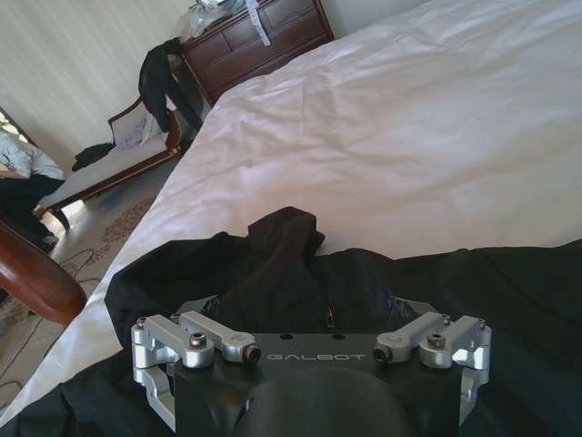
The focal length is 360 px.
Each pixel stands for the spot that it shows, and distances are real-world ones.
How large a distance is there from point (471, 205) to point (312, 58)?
1.150 m

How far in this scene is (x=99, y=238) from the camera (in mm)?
2882

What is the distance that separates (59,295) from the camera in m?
0.733

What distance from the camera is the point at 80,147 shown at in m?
3.891

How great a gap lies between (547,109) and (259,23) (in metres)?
2.660

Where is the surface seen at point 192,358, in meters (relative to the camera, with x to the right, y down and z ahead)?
(-0.032, 0.047, 0.121)

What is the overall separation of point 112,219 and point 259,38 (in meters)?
1.972

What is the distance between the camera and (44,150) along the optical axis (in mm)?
3925

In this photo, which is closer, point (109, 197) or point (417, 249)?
point (417, 249)

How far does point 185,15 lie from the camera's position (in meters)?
2.846

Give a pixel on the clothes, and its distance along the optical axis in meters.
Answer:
(300, 264), 0.345 meters

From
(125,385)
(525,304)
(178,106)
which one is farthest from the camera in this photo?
(178,106)

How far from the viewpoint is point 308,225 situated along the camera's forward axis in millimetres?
392

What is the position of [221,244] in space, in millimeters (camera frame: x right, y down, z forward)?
(-81, 29, 439)

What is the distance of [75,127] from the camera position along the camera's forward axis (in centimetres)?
377.5

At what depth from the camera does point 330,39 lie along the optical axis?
2.736 m

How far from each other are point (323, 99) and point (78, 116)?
371.0 centimetres

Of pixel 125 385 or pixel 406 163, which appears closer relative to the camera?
pixel 125 385
